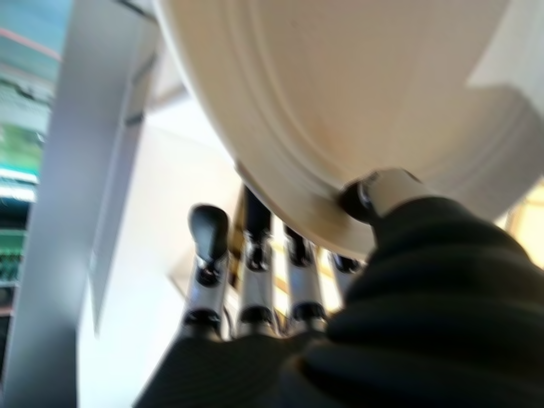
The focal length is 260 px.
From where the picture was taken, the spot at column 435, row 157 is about 13.9 centimeters away.
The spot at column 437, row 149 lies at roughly 13.9 centimeters from the camera.
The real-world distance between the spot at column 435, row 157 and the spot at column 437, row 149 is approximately 0.4 centimeters.
